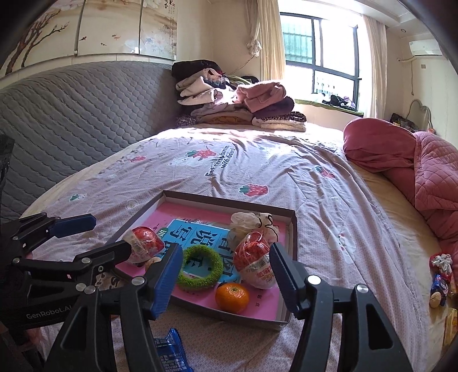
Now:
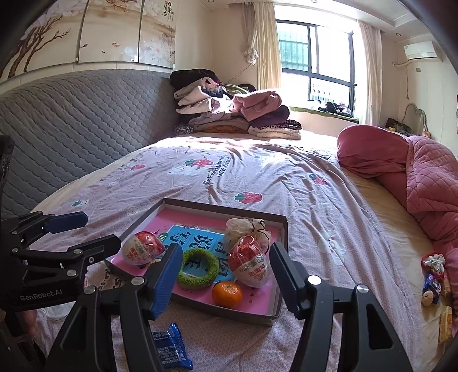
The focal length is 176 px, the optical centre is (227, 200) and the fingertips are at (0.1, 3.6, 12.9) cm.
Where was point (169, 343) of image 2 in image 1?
[168, 351]
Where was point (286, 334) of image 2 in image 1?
[296, 339]
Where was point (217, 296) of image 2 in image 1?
[221, 299]
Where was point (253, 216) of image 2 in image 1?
[260, 210]
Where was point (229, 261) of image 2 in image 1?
[234, 260]
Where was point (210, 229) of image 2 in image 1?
[213, 223]
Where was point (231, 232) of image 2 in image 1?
[236, 228]
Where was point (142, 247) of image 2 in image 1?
[140, 244]
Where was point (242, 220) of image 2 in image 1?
[248, 215]
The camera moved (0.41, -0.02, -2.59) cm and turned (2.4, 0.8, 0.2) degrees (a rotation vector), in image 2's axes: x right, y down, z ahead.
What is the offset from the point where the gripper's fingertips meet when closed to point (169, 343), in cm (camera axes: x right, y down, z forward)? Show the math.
Match in image 1: (168, 351)
Lens distortion: too large to triangulate
Depth by eye: about 14.5 cm
Right of the camera: about -6.7 cm
Down from the camera: about 16.5 cm
From the fingertips = (right, down, depth) - fingertips = (-6.7, 16.5, 14.5) - (0.1, 3.6, 12.9) = (-6.8, 12.9, 1.6) cm
Between the fingers? no
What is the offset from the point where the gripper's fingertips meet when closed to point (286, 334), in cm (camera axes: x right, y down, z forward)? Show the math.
Match in image 1: (296, 339)
Lens distortion: too large to triangulate
Depth by eye: about 17.1 cm
Right of the camera: about 7.8 cm
Down from the camera: about 17.6 cm
From the fingertips = (right, down, depth) - fingertips = (7.8, 17.6, 17.1) - (0.1, 3.6, 12.9) = (7.7, 14.0, 4.2) cm
Between the fingers? no
